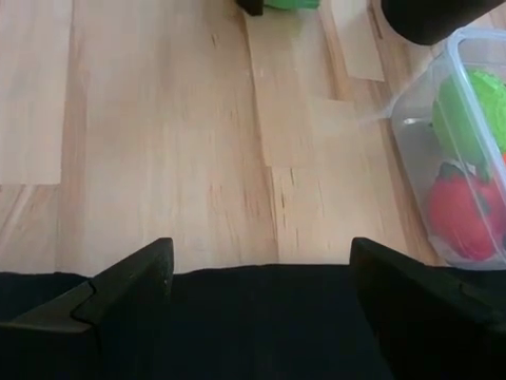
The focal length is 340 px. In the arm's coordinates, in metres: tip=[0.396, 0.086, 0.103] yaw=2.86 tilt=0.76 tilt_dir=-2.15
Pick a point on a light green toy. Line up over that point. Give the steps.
Light green toy: at (494, 96)
Going straight down, the gripper lands at: (208, 283)
Gap right in the image ≈ 0.179 m
Gap up in the image ≈ 0.119 m
Image right, in the arm's axes = (cos(yaw), sin(yaw)) = (cos(2.86), sin(2.86)) = (-0.961, 0.278)
Image up, in the arm's axes = (-sin(yaw), cos(yaw)) = (-0.278, -0.961)
Move = gap right * image right + gap up * image up = 0.179 * (-0.961, 0.278) + 0.119 * (-0.278, -0.961) = (-0.205, -0.065) m
New position = tip + move = (0.396, 0.086) + (-0.205, -0.065) = (0.191, 0.021) m
Distance to move = sqrt((-0.205)^2 + (-0.065)^2) = 0.215 m
Lined up before the move (within 0.02 m)? 0.215 >= 0.02, so no
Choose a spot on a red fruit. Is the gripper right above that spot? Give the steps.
Red fruit: at (456, 220)
Going straight down, the gripper lands at: (208, 283)
Gap right in the image ≈ 0.172 m
Gap up in the image ≈ 0.045 m
Image right, in the arm's axes = (cos(yaw), sin(yaw)) = (cos(2.86), sin(2.86)) = (-0.961, 0.278)
Image up, in the arm's axes = (-sin(yaw), cos(yaw)) = (-0.278, -0.961)
Move = gap right * image right + gap up * image up = 0.172 * (-0.961, 0.278) + 0.045 * (-0.278, -0.961) = (-0.178, 0.005) m
New position = tip + move = (0.396, 0.086) + (-0.178, 0.005) = (0.218, 0.091) m
Distance to move = sqrt((-0.178)^2 + 0.005^2) = 0.178 m
Lined up (within 0.02 m)? 0.178 >= 0.02, so no
